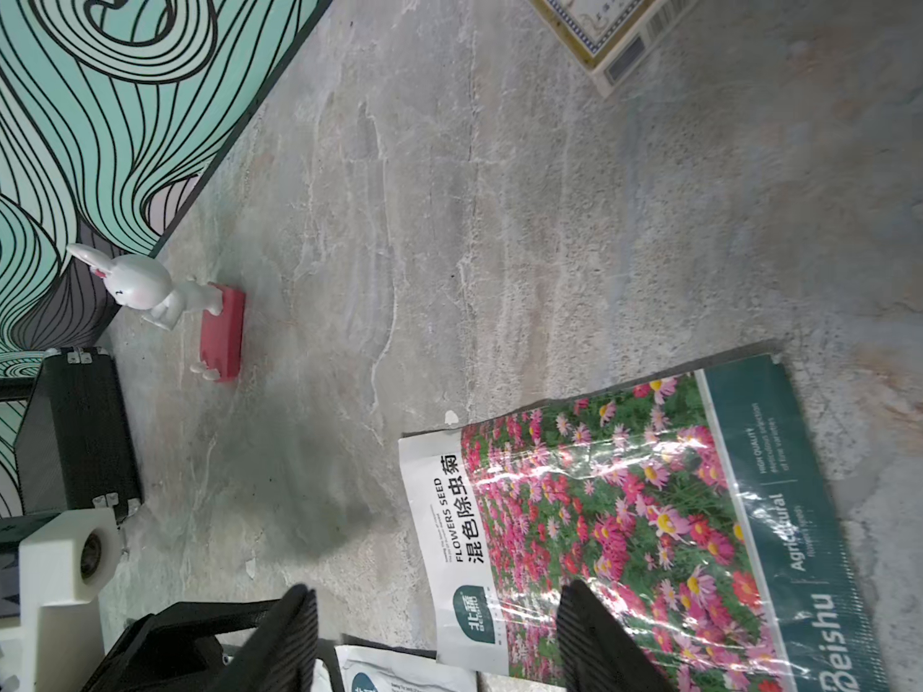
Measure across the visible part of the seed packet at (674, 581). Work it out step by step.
True span ≈ 17.5 cm
Opposite edges: (437, 634), (844, 544)
Span in pixels = √((844 − 437)² + (634 − 544)²) = 417 px
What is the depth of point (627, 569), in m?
0.167
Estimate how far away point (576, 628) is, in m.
0.088
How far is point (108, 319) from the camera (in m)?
0.607
